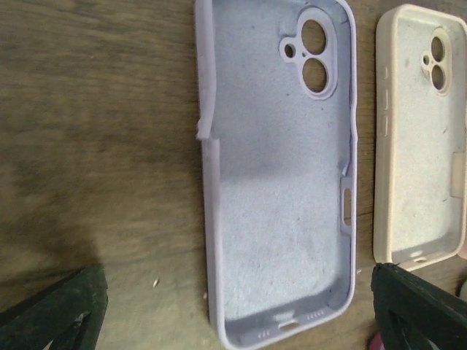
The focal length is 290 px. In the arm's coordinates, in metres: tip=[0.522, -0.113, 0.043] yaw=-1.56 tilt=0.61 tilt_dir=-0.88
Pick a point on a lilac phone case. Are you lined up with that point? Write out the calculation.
Lilac phone case: at (284, 219)
Spot straight below the gripper: (217, 265)
Error right in the image ~ 0.037 m
Error up in the image ~ 0.013 m
Image right, in the arm's axes = (cos(yaw), sin(yaw)) = (cos(-1.56), sin(-1.56)) = (0.011, -1.000)
Image up, in the arm's axes = (-sin(yaw), cos(yaw)) = (1.000, 0.011)
Move = error right * image right + error up * image up = 0.037 * (0.011, -1.000) + 0.013 * (1.000, 0.011) = (0.013, -0.037) m
New position = tip + move = (0.522, -0.113) + (0.013, -0.037) = (0.535, -0.150) m
Distance to move = sqrt(0.013**2 + (-0.037)**2) = 0.039 m
Lined up (within 0.02 m)? 0.039 >= 0.02, so no
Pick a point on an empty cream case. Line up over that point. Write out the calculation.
Empty cream case: at (419, 146)
Spot straight below the gripper: (217, 265)
Error right in the image ~ 0.142 m
Error up in the image ~ 0.047 m
Image right, in the arm's axes = (cos(yaw), sin(yaw)) = (cos(-1.56), sin(-1.56)) = (0.011, -1.000)
Image up, in the arm's axes = (-sin(yaw), cos(yaw)) = (1.000, 0.011)
Move = error right * image right + error up * image up = 0.142 * (0.011, -1.000) + 0.047 * (1.000, 0.011) = (0.049, -0.141) m
New position = tip + move = (0.522, -0.113) + (0.049, -0.141) = (0.571, -0.254) m
Distance to move = sqrt(0.049**2 + (-0.141)**2) = 0.149 m
Lined up already (within 0.02 m)? 0.149 >= 0.02, so no
